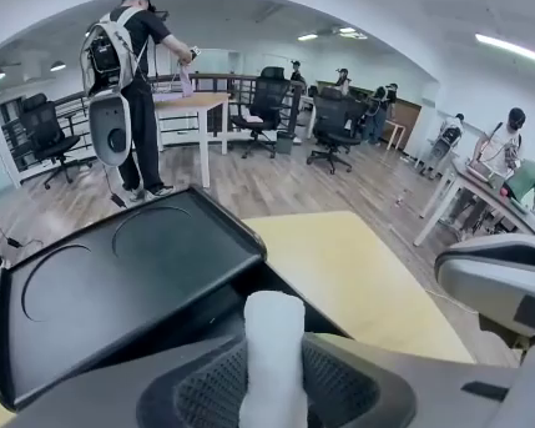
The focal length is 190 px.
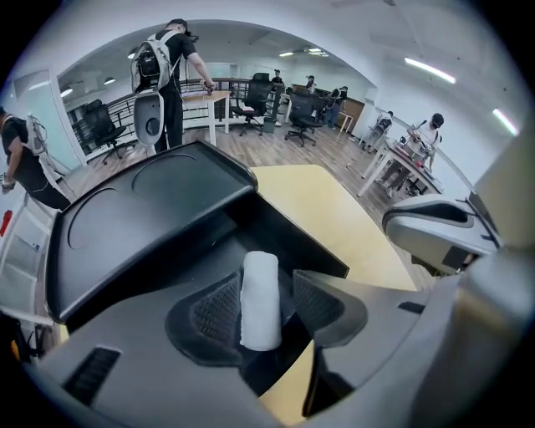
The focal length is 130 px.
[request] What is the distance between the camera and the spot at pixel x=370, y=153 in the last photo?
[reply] ~10.7 feet
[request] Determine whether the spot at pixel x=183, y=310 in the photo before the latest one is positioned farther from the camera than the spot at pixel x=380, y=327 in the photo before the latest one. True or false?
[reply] false
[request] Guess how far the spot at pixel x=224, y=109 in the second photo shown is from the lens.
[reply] ~6.9 feet
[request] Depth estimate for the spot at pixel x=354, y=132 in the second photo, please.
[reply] ~13.3 feet
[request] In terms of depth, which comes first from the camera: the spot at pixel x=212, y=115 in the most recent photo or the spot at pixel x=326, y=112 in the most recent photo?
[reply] the spot at pixel x=212, y=115 in the most recent photo
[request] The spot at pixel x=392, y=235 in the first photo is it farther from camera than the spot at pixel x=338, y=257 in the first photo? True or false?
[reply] true
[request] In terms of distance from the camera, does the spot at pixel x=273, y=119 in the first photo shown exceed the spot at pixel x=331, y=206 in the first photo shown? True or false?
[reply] true
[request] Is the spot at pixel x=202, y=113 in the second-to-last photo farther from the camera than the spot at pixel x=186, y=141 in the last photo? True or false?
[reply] false
